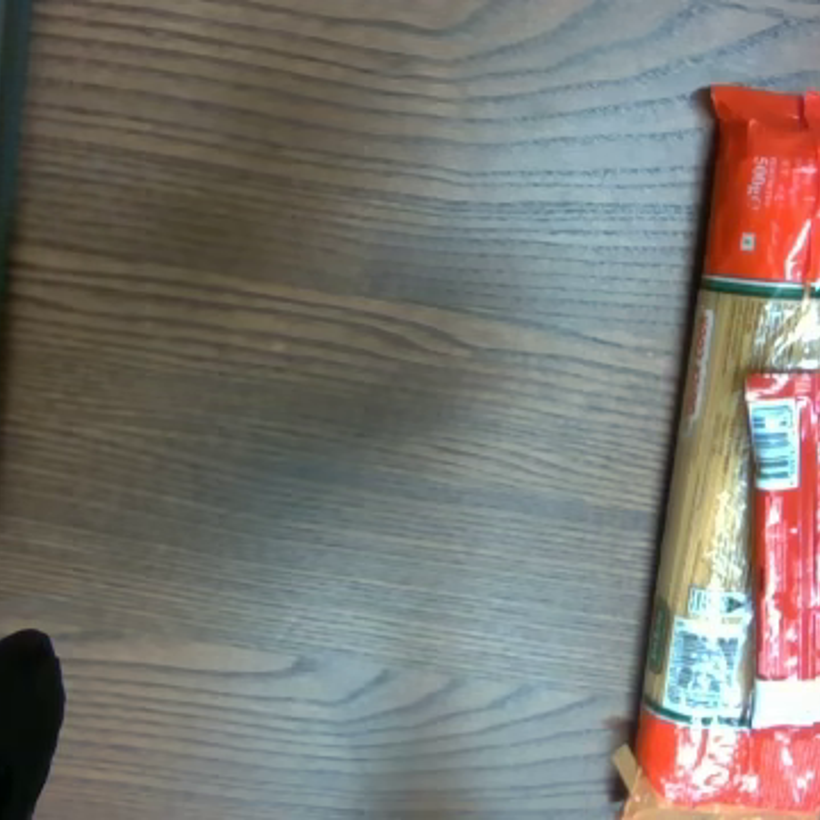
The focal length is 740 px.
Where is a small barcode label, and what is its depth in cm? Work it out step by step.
Pixel: (773, 413)
Edges: (772, 399), (777, 488)
Apparent size = sqrt((777 - 772)^2 + (488 - 399)^2) = 89 px
Actual size: about 3.2 cm
Depth = focal length * actual size / apparent size = 740 * 3.2 / 89 = 26.6 cm
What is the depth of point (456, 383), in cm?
29.5
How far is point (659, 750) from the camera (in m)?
0.32
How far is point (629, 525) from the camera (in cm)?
31.3
